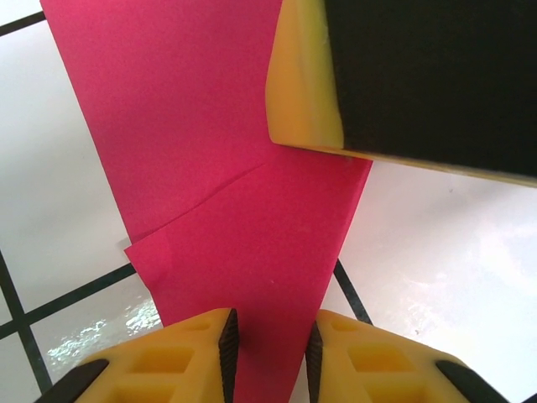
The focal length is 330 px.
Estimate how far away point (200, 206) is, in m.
0.111
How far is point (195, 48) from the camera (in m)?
0.124
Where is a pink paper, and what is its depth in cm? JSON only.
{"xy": [256, 251], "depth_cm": 10.6}
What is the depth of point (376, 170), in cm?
12.1
